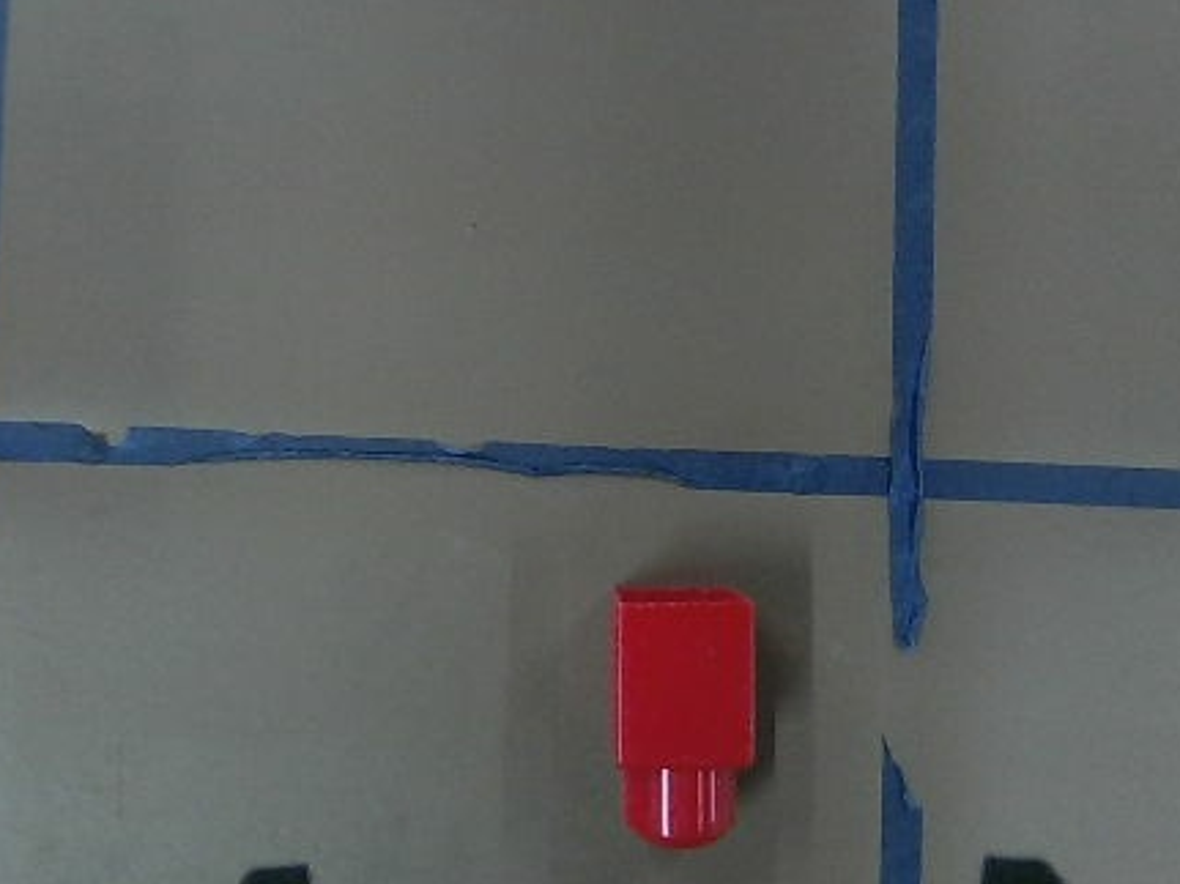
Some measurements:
physical length of the red block = 2.3 inches
breadth of the red block = 1.2 inches
